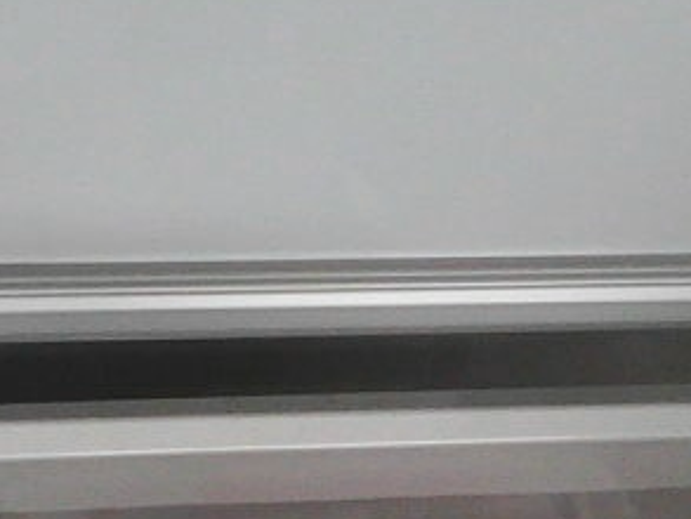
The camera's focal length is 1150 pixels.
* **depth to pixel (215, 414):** 28.2 cm
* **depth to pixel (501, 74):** 23.4 cm
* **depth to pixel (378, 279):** 25.9 cm
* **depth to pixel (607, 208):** 25.4 cm
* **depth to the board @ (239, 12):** 22.0 cm
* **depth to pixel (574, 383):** 29.4 cm
